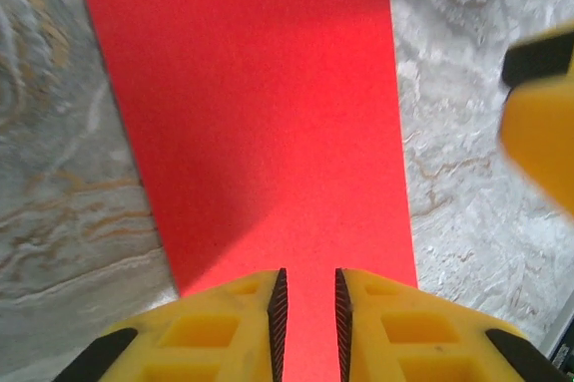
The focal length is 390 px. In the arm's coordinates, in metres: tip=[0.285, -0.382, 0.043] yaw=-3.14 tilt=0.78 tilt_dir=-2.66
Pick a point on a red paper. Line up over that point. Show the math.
Red paper: at (251, 83)
Where the gripper would land: (251, 257)
Error right in the image ≈ -0.001 m
Error up in the image ≈ 0.049 m
Image right, in the arm's axes = (cos(yaw), sin(yaw)) = (cos(-3.14), sin(-3.14)) = (-1.000, -0.002)
Image up, in the arm's axes = (-sin(yaw), cos(yaw)) = (0.002, -1.000)
Move = error right × image right + error up × image up = -0.001 × (-1.000, -0.002) + 0.049 × (0.002, -1.000) = (0.001, -0.049) m
Target = tip + move = (0.285, -0.382) + (0.001, -0.049) = (0.286, -0.431) m
Distance to move = √(0.001² + (-0.049)²) = 0.049 m
Lined up already (within 0.02 m)? 0.049 ≥ 0.02, so no
